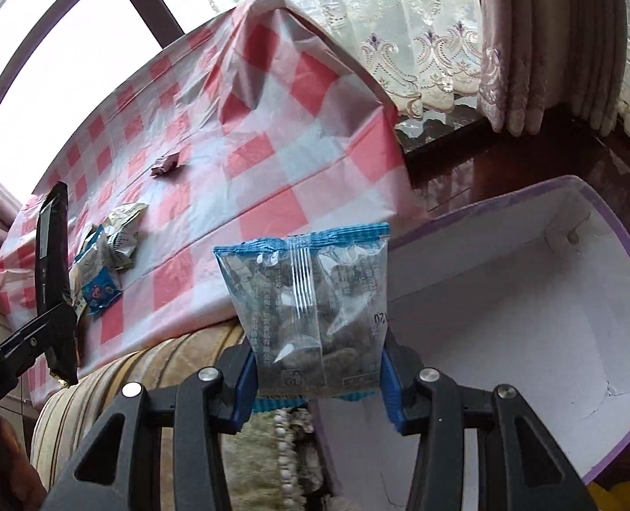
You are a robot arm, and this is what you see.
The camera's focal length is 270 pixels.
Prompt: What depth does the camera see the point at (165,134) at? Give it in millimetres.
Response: 413

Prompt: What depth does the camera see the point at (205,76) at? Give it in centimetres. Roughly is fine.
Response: 38

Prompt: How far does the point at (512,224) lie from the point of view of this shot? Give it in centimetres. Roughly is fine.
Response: 22

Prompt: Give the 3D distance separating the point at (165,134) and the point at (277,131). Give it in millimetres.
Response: 286

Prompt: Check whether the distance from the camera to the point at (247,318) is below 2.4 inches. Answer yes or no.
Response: no

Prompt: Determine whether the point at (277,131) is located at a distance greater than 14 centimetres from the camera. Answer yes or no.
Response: yes

